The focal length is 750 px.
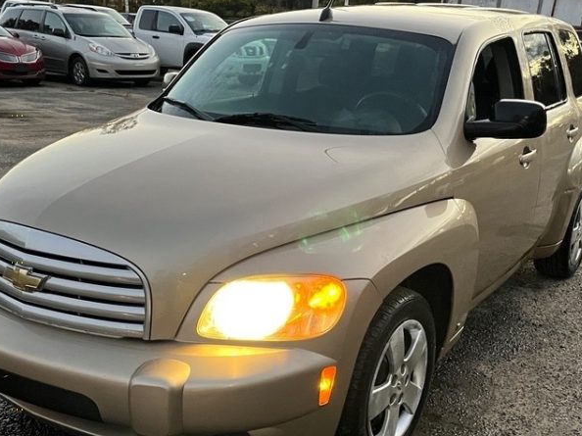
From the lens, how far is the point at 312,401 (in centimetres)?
230

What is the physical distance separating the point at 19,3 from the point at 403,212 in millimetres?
21997

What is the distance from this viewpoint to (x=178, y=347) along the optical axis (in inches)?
89.5

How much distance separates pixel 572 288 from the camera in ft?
17.0

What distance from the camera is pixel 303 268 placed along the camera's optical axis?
7.75 ft

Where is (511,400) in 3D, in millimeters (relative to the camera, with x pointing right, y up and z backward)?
(1050, -866, -3526)

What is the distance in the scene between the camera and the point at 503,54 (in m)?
3.90

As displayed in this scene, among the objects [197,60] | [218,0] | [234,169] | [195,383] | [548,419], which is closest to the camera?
[195,383]

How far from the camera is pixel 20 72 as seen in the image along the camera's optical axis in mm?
16096

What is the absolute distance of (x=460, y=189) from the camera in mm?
3177

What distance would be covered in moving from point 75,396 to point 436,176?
162 centimetres

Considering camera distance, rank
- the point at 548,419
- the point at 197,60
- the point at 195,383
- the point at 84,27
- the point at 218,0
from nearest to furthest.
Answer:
the point at 195,383, the point at 548,419, the point at 197,60, the point at 84,27, the point at 218,0

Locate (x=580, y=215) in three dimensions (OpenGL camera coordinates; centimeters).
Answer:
(201, 2, -524)

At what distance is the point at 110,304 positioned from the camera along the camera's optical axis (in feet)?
7.63

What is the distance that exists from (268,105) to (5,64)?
14.0 m

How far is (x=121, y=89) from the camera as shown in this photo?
1713 centimetres

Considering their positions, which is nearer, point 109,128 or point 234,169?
point 234,169

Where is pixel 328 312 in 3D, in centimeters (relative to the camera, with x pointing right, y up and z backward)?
(12, -30, -235)

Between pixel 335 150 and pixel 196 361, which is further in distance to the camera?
pixel 335 150

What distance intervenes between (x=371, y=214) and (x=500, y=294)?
2.60 meters

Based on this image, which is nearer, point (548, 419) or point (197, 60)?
point (548, 419)

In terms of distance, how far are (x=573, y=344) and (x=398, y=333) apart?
1.98 metres

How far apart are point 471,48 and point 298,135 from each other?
1.00 meters
